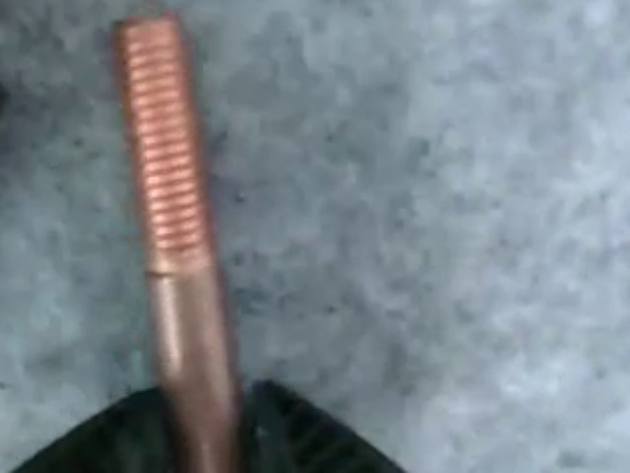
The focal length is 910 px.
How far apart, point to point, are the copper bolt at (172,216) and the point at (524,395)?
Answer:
54 mm
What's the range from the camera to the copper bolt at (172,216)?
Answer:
103 mm
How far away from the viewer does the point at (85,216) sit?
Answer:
113 mm
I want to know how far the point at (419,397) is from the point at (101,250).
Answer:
46 mm
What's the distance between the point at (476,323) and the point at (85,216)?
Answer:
52 mm
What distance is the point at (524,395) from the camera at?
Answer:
124 mm
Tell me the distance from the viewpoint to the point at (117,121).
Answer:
111 mm
